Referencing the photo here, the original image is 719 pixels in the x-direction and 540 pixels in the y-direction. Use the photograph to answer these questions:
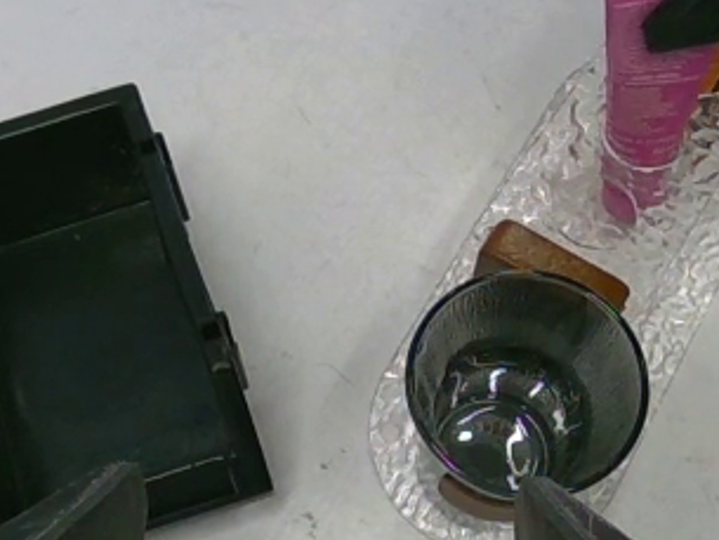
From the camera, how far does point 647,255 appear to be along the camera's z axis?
45.8 centimetres

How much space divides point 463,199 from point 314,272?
0.08 m

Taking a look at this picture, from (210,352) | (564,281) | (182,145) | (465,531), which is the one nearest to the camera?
(564,281)

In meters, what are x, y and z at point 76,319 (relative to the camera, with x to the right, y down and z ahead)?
(-0.136, 0.024, 0.444)

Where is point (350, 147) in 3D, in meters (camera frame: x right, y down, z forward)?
(-0.005, -0.062, 0.489)

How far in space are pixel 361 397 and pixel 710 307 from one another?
17.4 centimetres

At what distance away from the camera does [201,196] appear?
1.563 ft

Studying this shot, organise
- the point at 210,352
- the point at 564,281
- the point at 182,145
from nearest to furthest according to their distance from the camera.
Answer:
the point at 564,281, the point at 210,352, the point at 182,145

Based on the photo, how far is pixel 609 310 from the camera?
324mm

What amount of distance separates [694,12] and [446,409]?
16.8 cm

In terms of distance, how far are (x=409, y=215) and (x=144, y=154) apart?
0.14 metres

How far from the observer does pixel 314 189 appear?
47.8 centimetres

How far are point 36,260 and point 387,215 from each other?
174 mm

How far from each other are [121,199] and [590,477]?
0.891 feet

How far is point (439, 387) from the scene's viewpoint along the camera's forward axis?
0.36 meters

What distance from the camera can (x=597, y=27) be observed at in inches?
20.58

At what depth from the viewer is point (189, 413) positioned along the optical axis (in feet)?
1.39

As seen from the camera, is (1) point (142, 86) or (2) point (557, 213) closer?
(2) point (557, 213)

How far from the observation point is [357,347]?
439mm

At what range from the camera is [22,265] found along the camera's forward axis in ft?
1.50

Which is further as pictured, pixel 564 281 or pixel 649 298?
pixel 649 298

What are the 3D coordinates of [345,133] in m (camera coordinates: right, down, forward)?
(-0.007, -0.069, 0.493)

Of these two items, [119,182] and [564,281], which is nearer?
[564,281]
